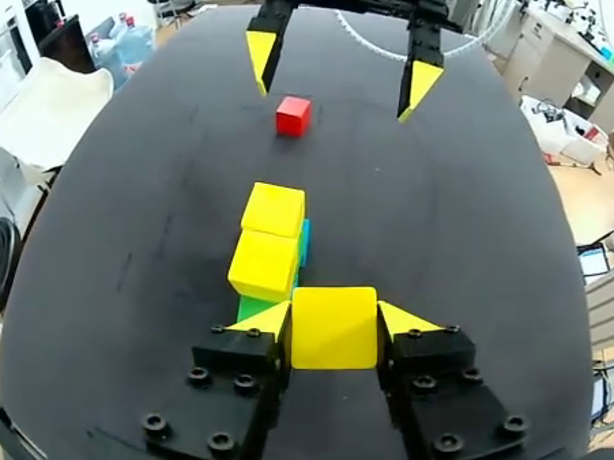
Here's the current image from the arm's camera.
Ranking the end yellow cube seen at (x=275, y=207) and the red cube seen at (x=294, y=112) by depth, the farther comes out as the red cube.
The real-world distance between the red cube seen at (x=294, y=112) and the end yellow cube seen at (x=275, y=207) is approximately 16 cm.
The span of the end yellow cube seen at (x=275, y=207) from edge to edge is 3 cm.
